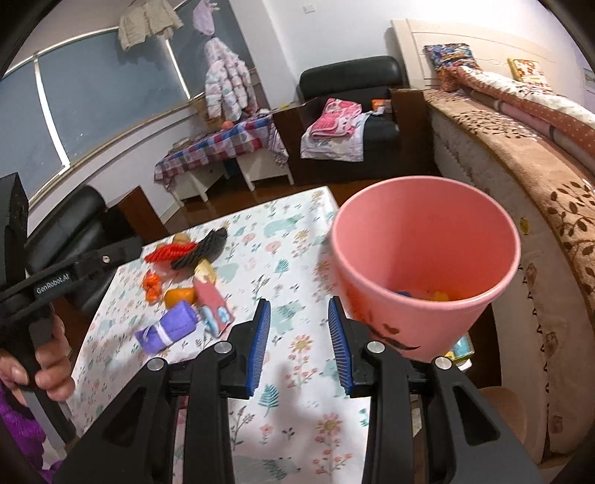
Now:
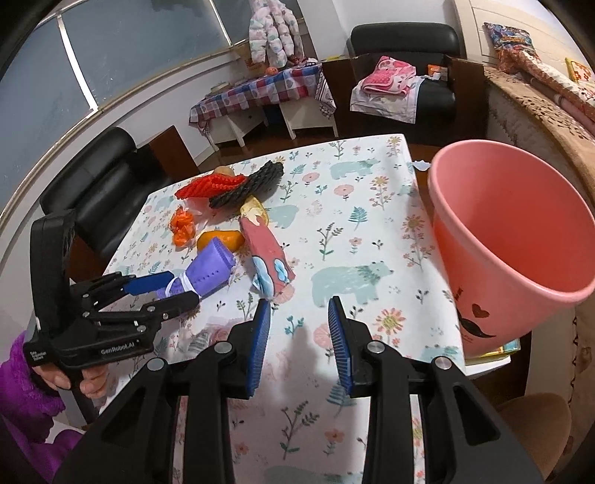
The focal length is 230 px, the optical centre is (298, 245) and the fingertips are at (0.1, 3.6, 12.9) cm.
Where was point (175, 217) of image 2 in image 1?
[145, 279]
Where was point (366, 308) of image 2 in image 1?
[284, 336]
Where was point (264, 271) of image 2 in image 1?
[211, 316]
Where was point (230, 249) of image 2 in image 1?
[190, 303]
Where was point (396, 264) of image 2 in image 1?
[307, 301]
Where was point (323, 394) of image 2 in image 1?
[256, 400]
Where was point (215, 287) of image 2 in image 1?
[184, 335]
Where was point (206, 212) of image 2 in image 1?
[170, 273]
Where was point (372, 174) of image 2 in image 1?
[296, 229]
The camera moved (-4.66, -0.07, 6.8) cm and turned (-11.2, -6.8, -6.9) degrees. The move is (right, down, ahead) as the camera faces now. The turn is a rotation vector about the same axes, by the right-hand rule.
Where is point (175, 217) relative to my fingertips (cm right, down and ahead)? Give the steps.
In image 1: (145, 279)
Lens distortion: too large to triangulate
Estimated depth ≈ 25.5 cm
Right of the camera ≈ -15.3 cm
Down from the camera ≈ -3.5 cm
Offset = (right, down, depth) − fingertips = (-15.3, -3.5, 25.5) − (0.1, 3.6, 12.9) = (-15.4, -7.1, 12.6) cm
Would closing now pinch that exact spot? no
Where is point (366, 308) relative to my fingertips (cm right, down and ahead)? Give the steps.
In image 1: (284, 336)
Lens distortion: too large to triangulate
Estimated depth ≈ 16.2 cm
Right of the camera ≈ 5.0 cm
Down from the camera ≈ 4.7 cm
Offset = (right, down, depth) − fingertips = (5.0, 4.7, 16.2) − (0.1, 3.6, 12.9) = (4.9, 1.1, 3.3) cm
Would closing now pinch that exact spot? no
